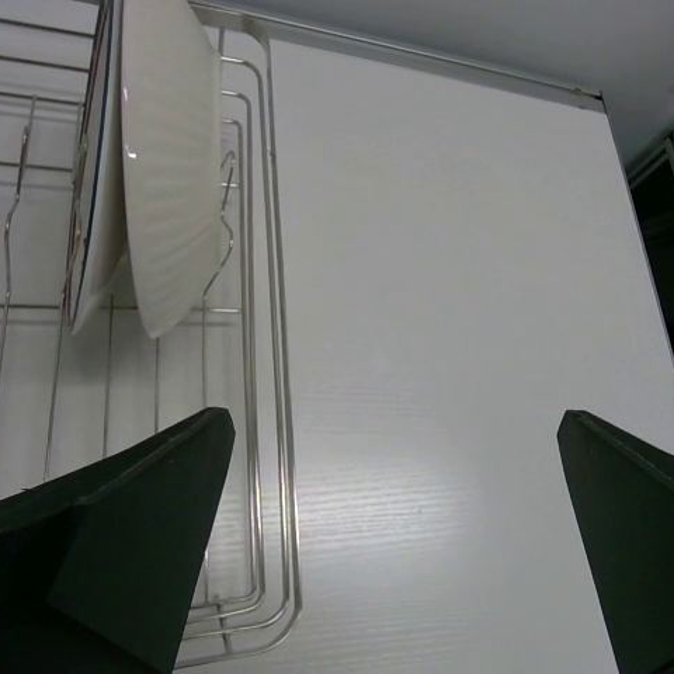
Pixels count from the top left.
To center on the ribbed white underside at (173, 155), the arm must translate left.
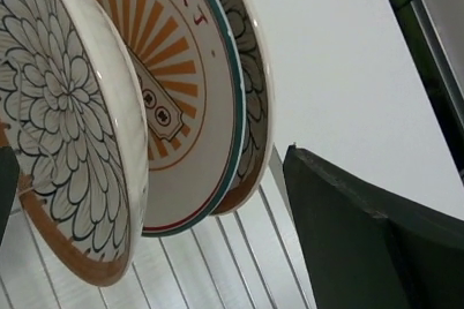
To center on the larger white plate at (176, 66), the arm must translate right.
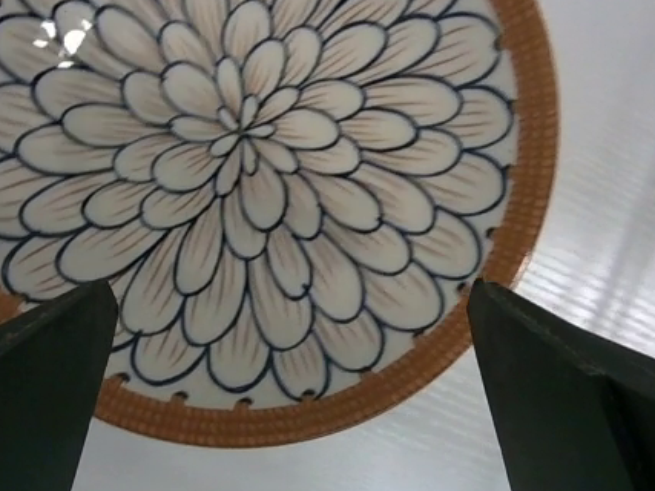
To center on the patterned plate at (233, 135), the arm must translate left.
